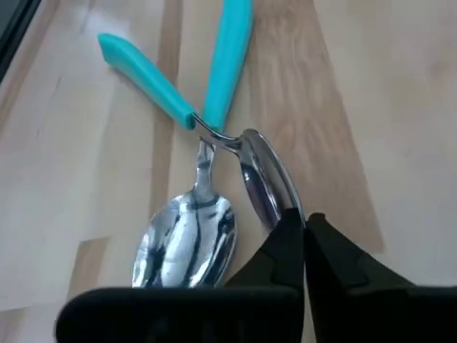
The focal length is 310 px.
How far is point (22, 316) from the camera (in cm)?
11.6
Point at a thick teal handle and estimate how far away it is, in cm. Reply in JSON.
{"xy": [229, 46], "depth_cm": 15.2}
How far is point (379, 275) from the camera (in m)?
0.063
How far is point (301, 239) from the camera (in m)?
0.081
